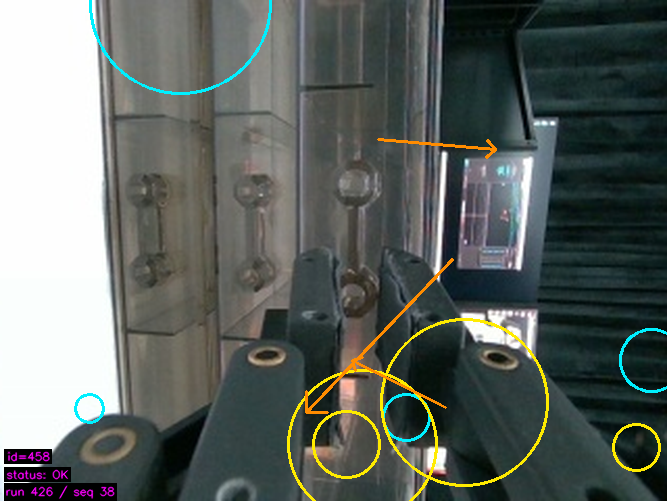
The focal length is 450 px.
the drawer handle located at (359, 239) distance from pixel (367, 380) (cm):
4
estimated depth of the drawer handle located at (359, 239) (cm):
12
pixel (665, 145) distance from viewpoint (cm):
174
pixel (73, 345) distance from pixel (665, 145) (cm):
212
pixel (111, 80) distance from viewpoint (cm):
13
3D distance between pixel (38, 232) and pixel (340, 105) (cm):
8
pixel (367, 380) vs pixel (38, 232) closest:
pixel (38, 232)
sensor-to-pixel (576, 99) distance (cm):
174
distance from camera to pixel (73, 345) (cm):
14
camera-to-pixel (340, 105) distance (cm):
12
